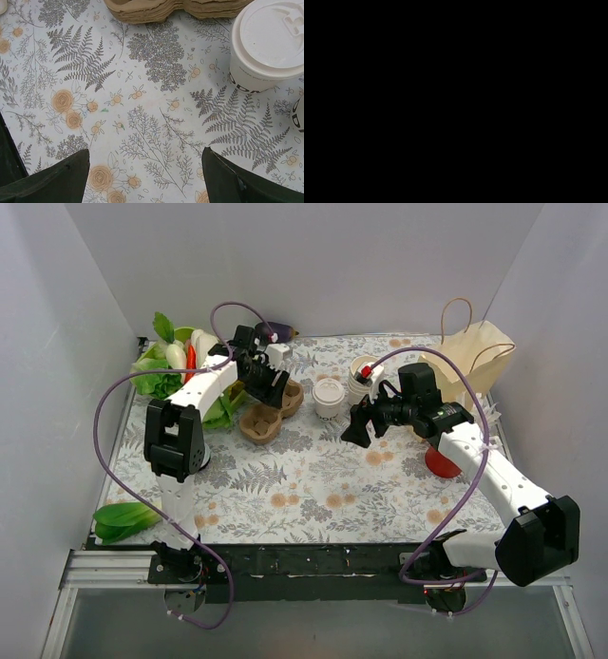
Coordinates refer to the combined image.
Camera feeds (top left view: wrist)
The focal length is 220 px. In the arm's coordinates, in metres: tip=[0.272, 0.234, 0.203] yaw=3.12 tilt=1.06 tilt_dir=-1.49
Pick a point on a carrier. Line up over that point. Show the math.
Carrier: at (181, 0)
Spot straight below the gripper: (171, 161)
Offset right in the image ≈ 0.024 m
Offset up in the image ≈ 0.214 m
Image right, in the arm's axes = (cos(yaw), sin(yaw)) = (cos(3.12), sin(3.12)) = (-1.000, 0.022)
Image up, in the arm's axes = (-sin(yaw), cos(yaw)) = (-0.022, -1.000)
Move = offset right * image right + offset up * image up = 0.024 * (-1.000, 0.022) + 0.214 * (-0.022, -1.000) = (-0.029, -0.213) m
Goal = tip + move = (0.272, 0.234) + (-0.029, -0.213) = (0.243, 0.021) m
Length of the move = sqrt((-0.029)^2 + (-0.213)^2) = 0.215 m
Lined up to begin with (within 0.02 m)? 0.215 >= 0.02, so no
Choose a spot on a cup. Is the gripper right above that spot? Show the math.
Cup: at (280, 38)
Spot straight below the gripper: (171, 161)
Offset right in the image ≈ 0.119 m
Offset up in the image ≈ 0.113 m
Image right, in the arm's axes = (cos(yaw), sin(yaw)) = (cos(3.12), sin(3.12)) = (-1.000, 0.022)
Image up, in the arm's axes = (-sin(yaw), cos(yaw)) = (-0.022, -1.000)
Move = offset right * image right + offset up * image up = 0.119 * (-1.000, 0.022) + 0.113 * (-0.022, -1.000) = (-0.121, -0.110) m
Goal = tip + move = (0.272, 0.234) + (-0.121, -0.110) = (0.151, 0.124) m
Length of the move = sqrt((-0.121)^2 + (-0.110)^2) = 0.164 m
Lined up (within 0.02 m)? 0.164 >= 0.02, so no
